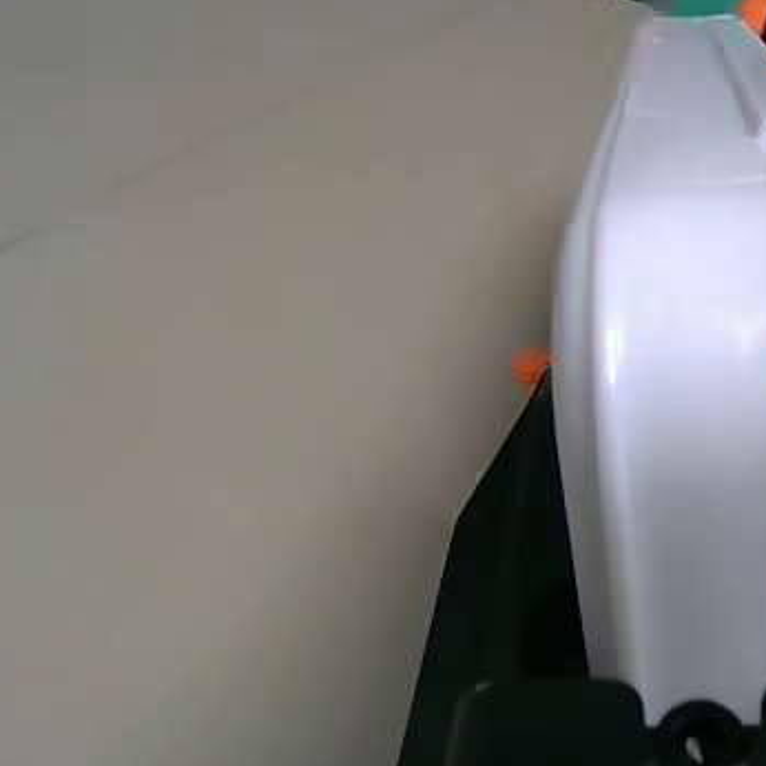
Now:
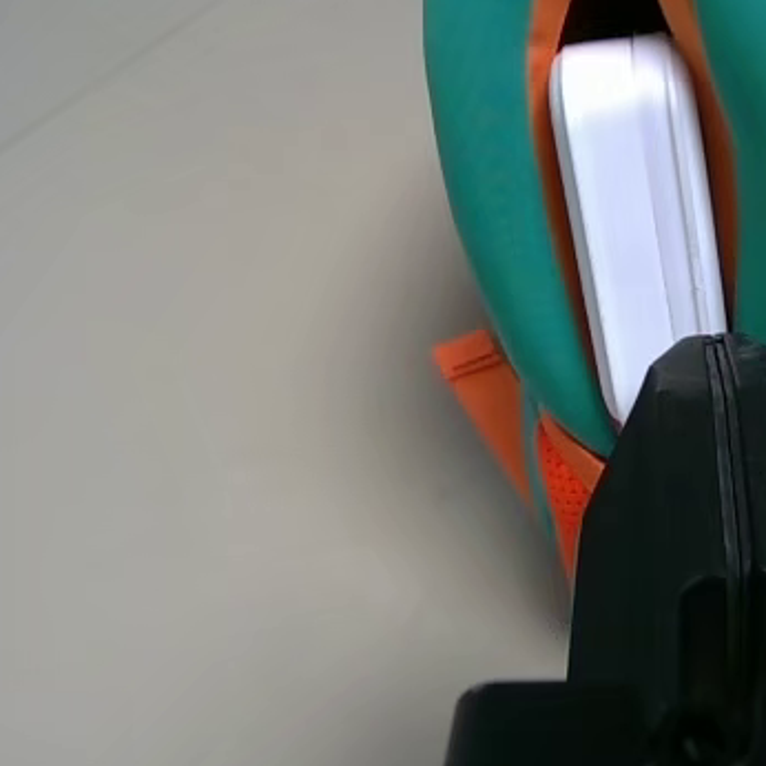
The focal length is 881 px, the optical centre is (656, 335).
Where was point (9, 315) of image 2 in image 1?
[199, 261]
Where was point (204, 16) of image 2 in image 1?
[352, 66]
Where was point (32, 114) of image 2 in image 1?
[217, 117]
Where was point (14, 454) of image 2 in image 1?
[202, 359]
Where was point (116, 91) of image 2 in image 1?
[281, 112]
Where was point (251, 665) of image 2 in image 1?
[374, 530]
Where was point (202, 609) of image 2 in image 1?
[339, 488]
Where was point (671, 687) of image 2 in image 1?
on the gripper
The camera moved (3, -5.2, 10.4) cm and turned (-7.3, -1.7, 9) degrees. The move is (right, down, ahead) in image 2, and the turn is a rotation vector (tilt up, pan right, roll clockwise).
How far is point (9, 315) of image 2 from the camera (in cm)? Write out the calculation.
In image 1: (199, 261)
Lens distortion: too large to triangulate
Depth ~ 35.6 cm
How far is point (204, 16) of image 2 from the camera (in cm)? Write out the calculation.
In image 1: (352, 66)
Lens distortion: small
Corrected for the turn = (352, 66) rotated by (7.3, 1.7, -9) degrees = (320, -6)
Shift in x = 320 - 204 = 116 px
Pixels from centre = 320 - 656 = -336 px
Depth = (focal length * move right - pixels from centre * move ahead) / shift = (881 * 3 - (-336) * 10.4) / 116 = (2643 - (-3494.4)) / 116 = 6137.4 / 116 = 52.9 cm
